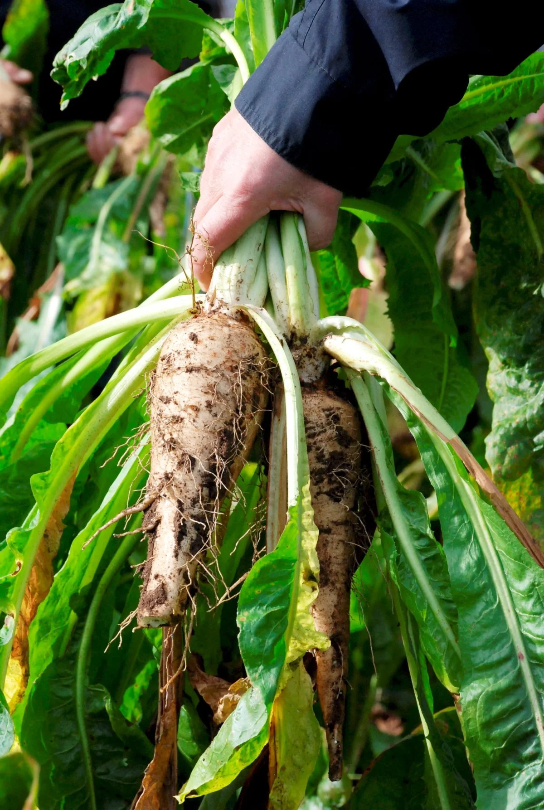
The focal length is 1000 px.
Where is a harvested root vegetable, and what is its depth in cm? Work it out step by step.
Location: (334, 542)
Opposite edges: (331, 390), (334, 778)
Apparent span = sqrt((334 - 331)^2 + (778 - 390)^2) = 388 px
Physical span: about 26.7 cm
Depth = focal length * physical span / apparent span = 1000 * 26.7 / 388 = 68.8 cm
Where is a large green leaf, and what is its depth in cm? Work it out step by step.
Location: (272, 606)
Opposite edges: (227, 784), (276, 327)
Apparent span = sqrt((276 - 227)^2 + (784 - 327)^2) = 460 px
Physical span: about 27.3 cm
Depth = focal length * physical span / apparent span = 1000 * 27.3 / 460 = 59.3 cm
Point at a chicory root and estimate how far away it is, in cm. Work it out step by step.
Location: (196, 448)
Opposite edges: (154, 626), (225, 315)
Apparent span = sqrt((225 - 154)^2 + (626 - 315)^2) = 319 px
Physical span: about 21.6 cm
Depth = focal length * physical span / apparent span = 1000 * 21.6 / 319 = 67.7 cm
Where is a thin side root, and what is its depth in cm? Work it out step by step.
Location: (122, 515)
Opposite edges: (82, 546), (156, 496)
Apparent span = sqrt((156 - 82)^2 + (546 - 496)^2) = 89 px
Physical span: about 6.1 cm
Depth = focal length * physical span / apparent span = 1000 * 6.1 / 89 = 68.5 cm
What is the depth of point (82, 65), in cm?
78.1
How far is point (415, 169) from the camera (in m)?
0.856
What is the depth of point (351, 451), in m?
0.692
